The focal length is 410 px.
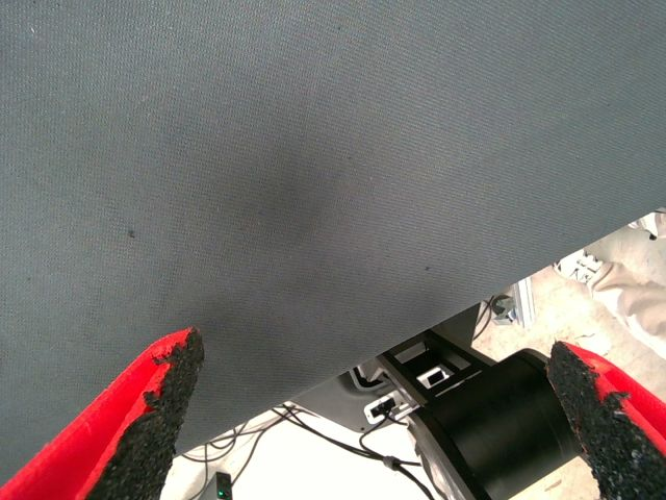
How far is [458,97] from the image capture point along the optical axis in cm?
14.2

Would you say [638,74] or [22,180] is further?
[638,74]

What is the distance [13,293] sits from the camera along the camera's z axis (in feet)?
0.386

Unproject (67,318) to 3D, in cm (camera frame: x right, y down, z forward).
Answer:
(-8.5, 2.0, 12.4)

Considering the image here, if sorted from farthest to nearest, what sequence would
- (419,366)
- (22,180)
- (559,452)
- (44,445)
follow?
(419,366) → (559,452) → (44,445) → (22,180)

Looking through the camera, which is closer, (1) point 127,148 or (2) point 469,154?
(1) point 127,148

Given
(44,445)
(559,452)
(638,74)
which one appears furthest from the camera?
(559,452)

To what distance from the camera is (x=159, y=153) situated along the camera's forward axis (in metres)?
0.118

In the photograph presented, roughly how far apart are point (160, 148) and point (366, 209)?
0.227ft

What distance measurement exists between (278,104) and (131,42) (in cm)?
4.2

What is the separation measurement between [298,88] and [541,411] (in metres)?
0.423

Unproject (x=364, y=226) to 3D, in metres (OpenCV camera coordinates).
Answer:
(0.009, -0.010, 0.146)

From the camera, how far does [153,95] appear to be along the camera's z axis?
0.113 meters

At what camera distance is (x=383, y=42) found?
128 mm

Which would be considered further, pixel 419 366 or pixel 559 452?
pixel 419 366

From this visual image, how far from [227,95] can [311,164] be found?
33mm

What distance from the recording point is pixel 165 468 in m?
0.080

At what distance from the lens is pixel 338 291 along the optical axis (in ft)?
0.495

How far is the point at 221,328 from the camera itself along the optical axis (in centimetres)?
14.1

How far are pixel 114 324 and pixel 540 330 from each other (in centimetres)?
138.8

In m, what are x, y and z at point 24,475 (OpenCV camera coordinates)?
(-0.045, 0.032, 0.058)

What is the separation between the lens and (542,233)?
0.568 feet
